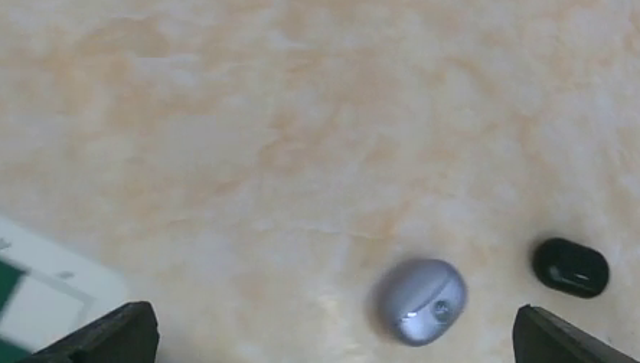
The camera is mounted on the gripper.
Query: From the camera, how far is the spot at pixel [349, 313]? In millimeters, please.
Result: 410 millimeters
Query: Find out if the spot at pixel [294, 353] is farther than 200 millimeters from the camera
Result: yes
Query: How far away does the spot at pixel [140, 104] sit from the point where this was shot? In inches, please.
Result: 15 inches
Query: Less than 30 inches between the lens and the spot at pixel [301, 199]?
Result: yes
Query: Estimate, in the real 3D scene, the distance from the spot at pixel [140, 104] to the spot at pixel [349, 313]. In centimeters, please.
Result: 19 centimeters
